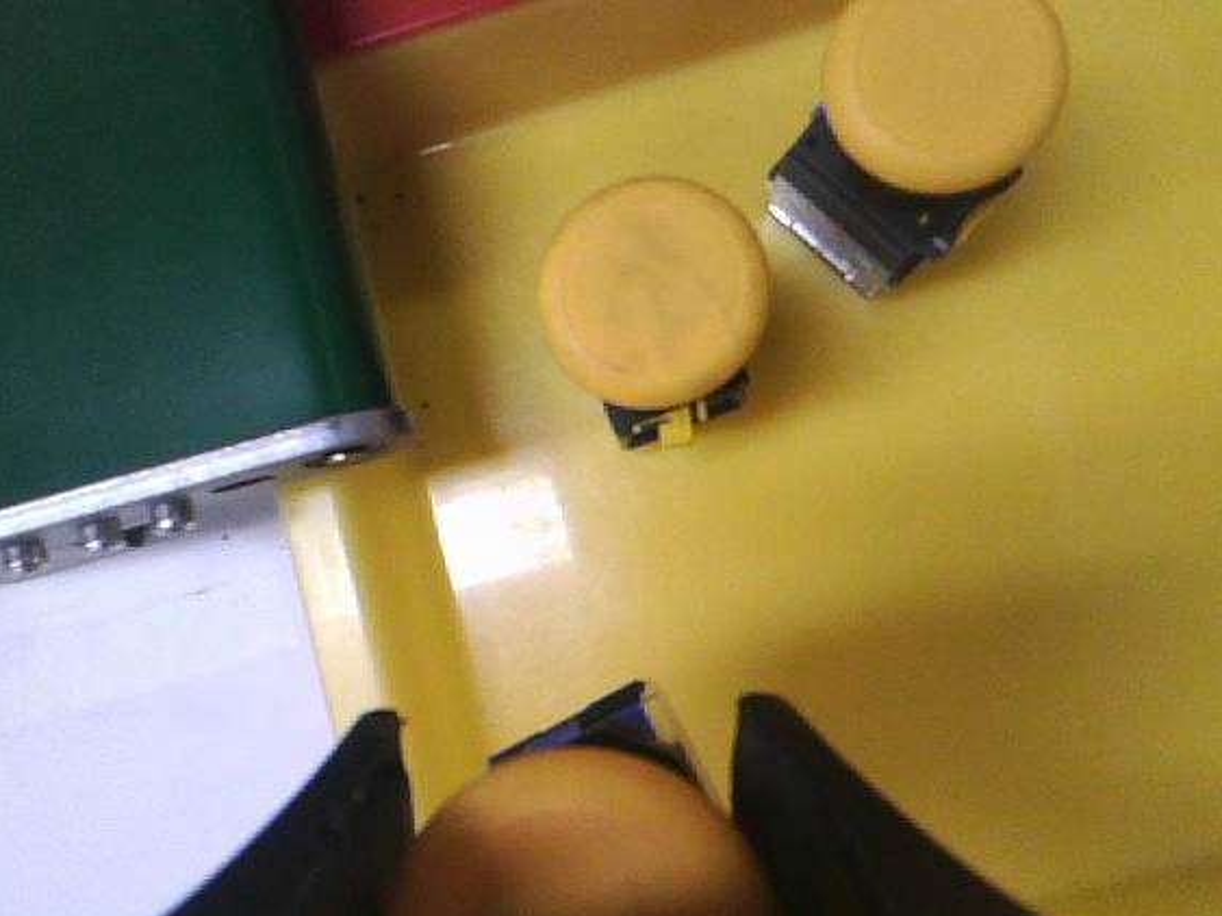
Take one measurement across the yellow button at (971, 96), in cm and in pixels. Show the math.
Real size ≈ 3.7 cm
Edge pixels: (825, 96), (1062, 96)
Size in the image = 1062 - 825 = 237 px
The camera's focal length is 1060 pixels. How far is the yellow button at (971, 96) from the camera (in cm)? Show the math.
Distance from the camera = focal length × real size / size in the image = 1060 × 3.7 / 237 = 16.5 cm
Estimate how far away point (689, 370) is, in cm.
17.4
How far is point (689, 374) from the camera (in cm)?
17.4
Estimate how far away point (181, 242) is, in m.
0.190
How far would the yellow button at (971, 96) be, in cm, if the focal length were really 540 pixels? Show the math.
Distance from the camera = focal length × real size / size in the image = 540 × 3.7 / 237 = 8.4 cm
